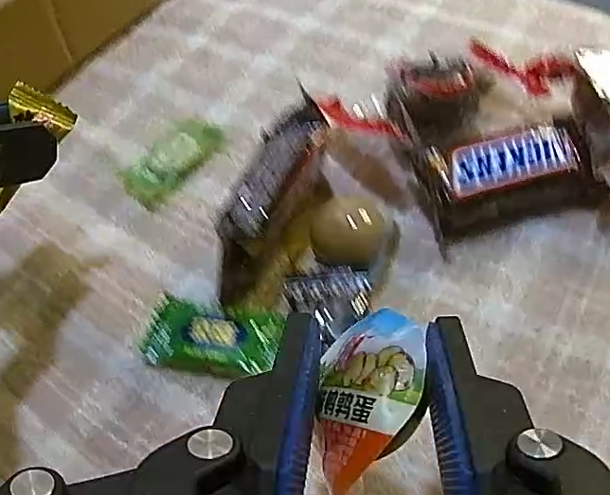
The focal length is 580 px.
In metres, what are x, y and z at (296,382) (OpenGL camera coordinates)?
(-0.002, -0.023, -0.098)

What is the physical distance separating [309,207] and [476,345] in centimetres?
8.3

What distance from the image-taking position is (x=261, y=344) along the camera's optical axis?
0.187 meters

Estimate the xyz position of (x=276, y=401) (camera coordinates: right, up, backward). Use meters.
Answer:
(-0.005, -0.025, -0.093)

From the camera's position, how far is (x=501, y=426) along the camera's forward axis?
0.280 ft

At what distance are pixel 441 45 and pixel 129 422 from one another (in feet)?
0.740

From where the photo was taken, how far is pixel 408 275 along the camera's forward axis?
0.673 ft

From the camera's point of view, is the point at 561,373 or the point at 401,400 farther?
the point at 561,373

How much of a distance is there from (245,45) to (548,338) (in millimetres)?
209

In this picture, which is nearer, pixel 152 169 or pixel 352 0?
pixel 152 169

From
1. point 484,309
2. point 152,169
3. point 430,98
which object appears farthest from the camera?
point 152,169

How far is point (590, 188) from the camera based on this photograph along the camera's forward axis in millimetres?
208

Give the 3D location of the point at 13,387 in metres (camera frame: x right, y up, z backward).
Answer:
(-0.107, -0.053, -0.192)

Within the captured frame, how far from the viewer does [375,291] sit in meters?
0.201

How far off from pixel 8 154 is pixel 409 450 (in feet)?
0.499

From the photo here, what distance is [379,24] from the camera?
293mm

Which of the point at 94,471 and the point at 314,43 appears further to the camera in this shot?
the point at 314,43

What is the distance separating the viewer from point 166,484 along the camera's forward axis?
74mm

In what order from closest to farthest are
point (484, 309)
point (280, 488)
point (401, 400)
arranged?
point (280, 488) < point (401, 400) < point (484, 309)

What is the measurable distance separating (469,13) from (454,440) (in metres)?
0.268

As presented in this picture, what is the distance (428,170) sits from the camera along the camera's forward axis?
0.209m

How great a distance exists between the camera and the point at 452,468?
8.4 centimetres

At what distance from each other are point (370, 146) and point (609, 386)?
0.447 ft
